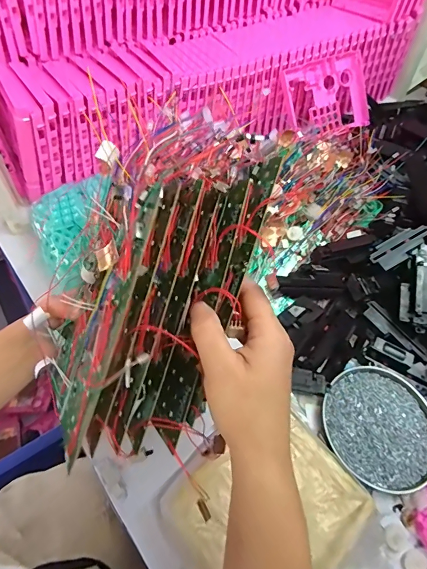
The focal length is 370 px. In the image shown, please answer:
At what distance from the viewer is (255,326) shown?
0.27 meters

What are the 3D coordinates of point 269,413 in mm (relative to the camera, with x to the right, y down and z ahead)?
(36, 83, 250)

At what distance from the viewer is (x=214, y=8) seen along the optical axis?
60.1 cm

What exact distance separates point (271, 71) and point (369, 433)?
0.56 meters

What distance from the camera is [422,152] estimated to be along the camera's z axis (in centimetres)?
56.9

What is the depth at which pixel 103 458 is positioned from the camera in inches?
17.15

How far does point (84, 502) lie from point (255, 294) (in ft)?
1.26

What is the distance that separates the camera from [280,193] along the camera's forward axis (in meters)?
0.57

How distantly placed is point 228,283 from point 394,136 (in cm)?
47.6

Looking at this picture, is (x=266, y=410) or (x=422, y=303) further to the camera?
(x=422, y=303)

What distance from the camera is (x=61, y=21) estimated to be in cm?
51.0

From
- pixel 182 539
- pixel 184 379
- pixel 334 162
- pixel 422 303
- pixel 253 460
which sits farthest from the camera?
pixel 334 162

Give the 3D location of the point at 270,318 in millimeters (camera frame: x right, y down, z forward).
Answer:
(42, 24, 276)

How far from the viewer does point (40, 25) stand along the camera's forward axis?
0.50 meters

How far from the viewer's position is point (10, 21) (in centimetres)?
47.9

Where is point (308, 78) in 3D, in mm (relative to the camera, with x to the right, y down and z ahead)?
(166, -362, 619)

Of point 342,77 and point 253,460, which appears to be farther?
point 342,77

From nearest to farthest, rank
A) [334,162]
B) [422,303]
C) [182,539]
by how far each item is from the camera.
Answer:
[182,539]
[422,303]
[334,162]

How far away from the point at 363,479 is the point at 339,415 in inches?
2.66

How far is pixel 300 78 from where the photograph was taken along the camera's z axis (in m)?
0.61

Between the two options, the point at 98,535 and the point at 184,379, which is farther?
the point at 98,535

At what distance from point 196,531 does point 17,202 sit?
52.2 centimetres

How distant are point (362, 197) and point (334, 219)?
0.05 m
